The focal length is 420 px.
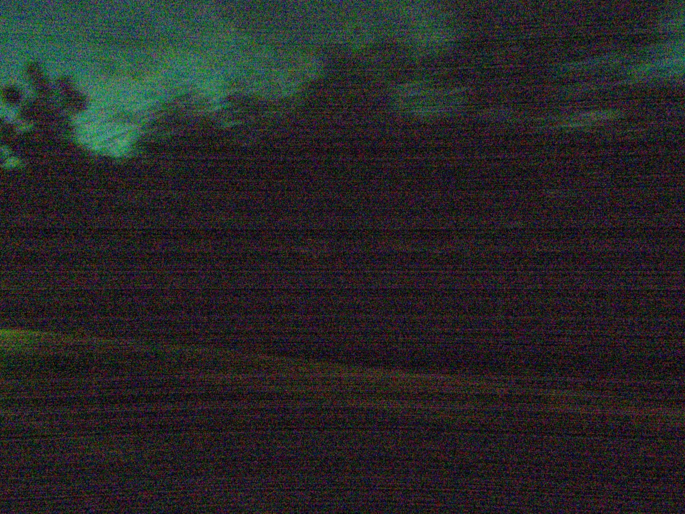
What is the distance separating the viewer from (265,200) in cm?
643

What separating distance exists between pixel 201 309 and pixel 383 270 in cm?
284

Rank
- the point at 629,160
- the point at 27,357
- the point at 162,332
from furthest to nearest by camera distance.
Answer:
the point at 162,332, the point at 27,357, the point at 629,160

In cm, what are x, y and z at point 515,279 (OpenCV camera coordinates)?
(215, 27, 529)

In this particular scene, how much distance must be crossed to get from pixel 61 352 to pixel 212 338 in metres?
2.26

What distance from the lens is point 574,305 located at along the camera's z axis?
4.61 metres

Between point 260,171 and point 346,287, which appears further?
point 260,171

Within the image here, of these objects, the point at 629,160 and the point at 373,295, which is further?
the point at 373,295

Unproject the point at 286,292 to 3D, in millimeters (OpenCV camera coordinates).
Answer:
(-904, 547, 6726)

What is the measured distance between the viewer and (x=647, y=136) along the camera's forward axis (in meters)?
4.60

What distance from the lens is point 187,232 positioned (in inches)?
261

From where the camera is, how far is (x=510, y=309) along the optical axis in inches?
202

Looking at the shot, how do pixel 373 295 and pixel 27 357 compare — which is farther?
pixel 27 357

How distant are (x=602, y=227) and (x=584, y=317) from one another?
3.21 ft

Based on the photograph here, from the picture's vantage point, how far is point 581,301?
4.52 m

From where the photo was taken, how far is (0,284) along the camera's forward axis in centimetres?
1552

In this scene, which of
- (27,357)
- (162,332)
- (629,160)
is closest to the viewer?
(629,160)

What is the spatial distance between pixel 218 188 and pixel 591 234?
505cm

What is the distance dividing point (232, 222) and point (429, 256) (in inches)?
127

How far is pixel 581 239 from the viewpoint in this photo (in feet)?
15.1

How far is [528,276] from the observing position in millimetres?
5209

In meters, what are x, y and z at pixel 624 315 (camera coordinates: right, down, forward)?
(3.17, 0.64, 4.81)

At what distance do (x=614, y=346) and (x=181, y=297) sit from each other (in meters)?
5.61
